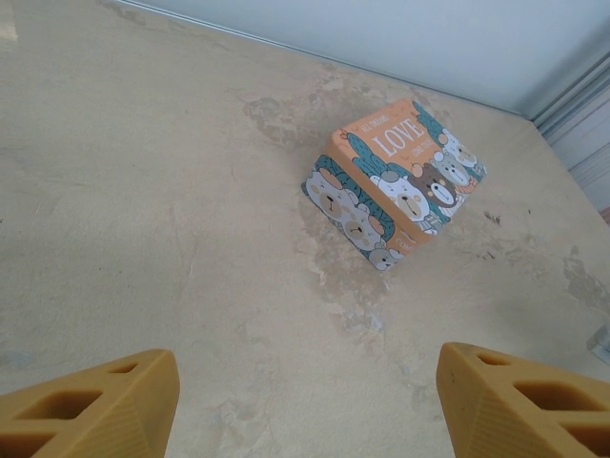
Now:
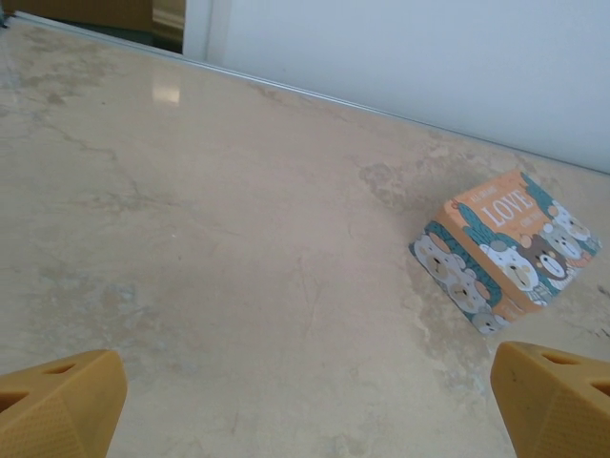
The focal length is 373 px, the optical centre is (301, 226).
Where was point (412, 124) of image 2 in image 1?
[303, 55]
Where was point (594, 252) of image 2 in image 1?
[480, 178]
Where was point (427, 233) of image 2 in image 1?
[318, 169]
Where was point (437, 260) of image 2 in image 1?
[330, 198]
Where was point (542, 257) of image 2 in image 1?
[433, 185]
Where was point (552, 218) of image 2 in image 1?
[442, 146]
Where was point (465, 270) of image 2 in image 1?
[358, 206]
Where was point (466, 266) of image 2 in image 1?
[359, 201]
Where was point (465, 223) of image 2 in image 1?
[355, 154]
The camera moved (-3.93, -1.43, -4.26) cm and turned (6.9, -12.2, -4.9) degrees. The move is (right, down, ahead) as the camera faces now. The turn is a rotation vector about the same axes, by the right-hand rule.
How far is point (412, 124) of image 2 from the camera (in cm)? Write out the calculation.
Same point in image 1: (303, 55)
Lens distortion: small
With the camera's turn undone = (303, 55) rotated by (-6.9, 12.2, 4.9) degrees = (394, 107)
Parallax in x = 394 - 412 = -18 px
Pixels from centre = 394 - 301 = 93 px
Depth = (focal length * move right - pixels from centre * move ahead) / parallax = (373 * (-3.93) - 93 * (-4.26)) / (-18) = (-1465.89 - (-396.18)) / (-18) = -1069.71 / (-18) = 59.4 cm
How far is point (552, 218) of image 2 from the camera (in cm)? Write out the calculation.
Same point in image 1: (442, 146)
Lens distortion: small
With the camera's turn undone = (442, 146) rotated by (-6.9, 12.2, 4.9) degrees = (544, 203)
Parallax in y = 203 - 218 = -15 px
Pixels from centre = 203 - 226 = -23 px
Depth = (focal length * move down - pixels from centre * move ahead) / parallax = (373 * (-1.43) - (-23) * (-4.26)) / (-15) = (-533.39 - 97.98) / (-15) = -631.37 / (-15) = 42.1 cm
